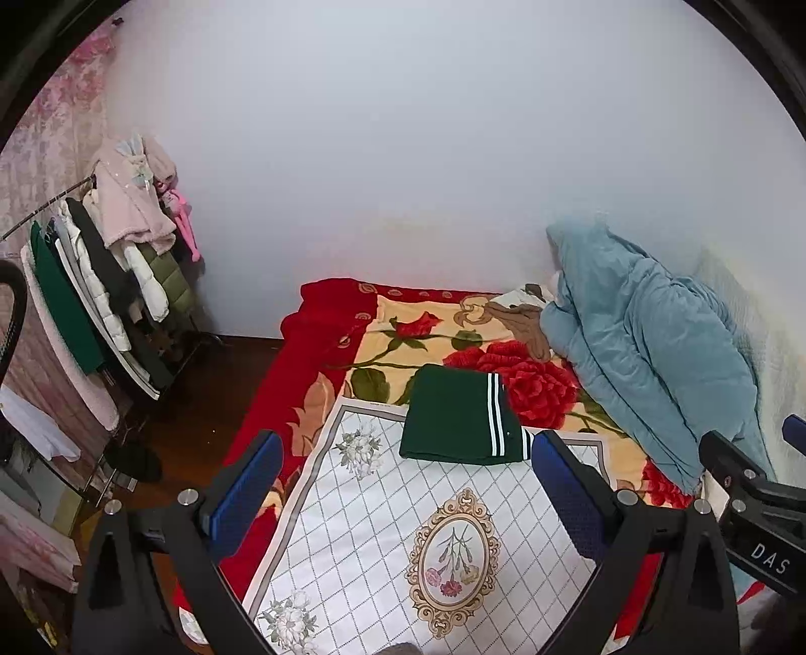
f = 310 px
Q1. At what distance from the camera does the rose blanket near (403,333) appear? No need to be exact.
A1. 111 centimetres.

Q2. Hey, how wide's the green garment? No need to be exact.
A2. 30 centimetres.

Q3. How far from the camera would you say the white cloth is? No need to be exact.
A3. 57 centimetres.

